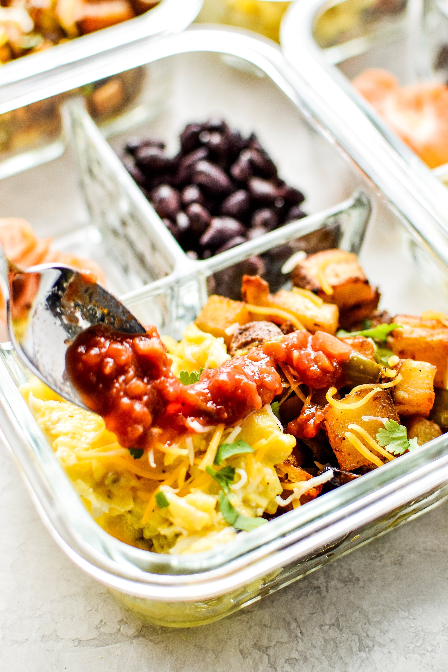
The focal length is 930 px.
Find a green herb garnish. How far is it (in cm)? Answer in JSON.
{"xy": [371, 333], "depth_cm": 33.1}
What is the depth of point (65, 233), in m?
0.433
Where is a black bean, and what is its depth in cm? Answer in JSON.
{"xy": [221, 231], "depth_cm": 37.8}
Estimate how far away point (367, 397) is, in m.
0.295
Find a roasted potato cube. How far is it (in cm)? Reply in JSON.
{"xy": [335, 279], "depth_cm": 34.6}
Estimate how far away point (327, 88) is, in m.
0.390
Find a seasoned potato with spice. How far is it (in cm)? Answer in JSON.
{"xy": [290, 306], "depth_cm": 33.6}
